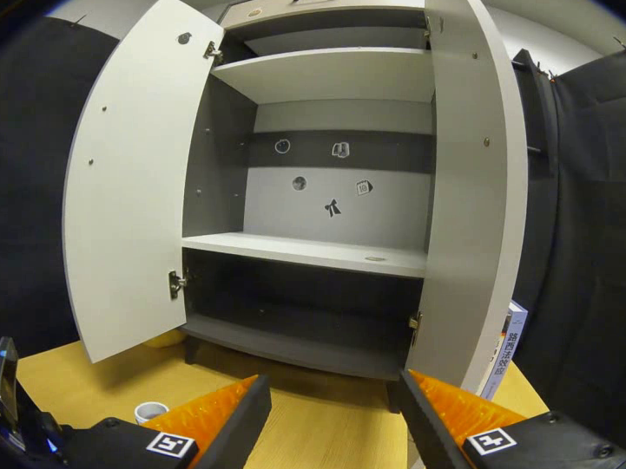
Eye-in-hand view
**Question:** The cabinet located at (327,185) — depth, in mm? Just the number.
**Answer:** 693

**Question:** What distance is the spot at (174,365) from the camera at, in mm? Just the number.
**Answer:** 612

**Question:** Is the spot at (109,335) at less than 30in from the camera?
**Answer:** Yes.

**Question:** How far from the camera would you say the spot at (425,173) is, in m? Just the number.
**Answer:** 0.618

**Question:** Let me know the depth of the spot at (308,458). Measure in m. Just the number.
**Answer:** 0.339

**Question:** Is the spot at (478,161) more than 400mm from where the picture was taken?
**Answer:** No.

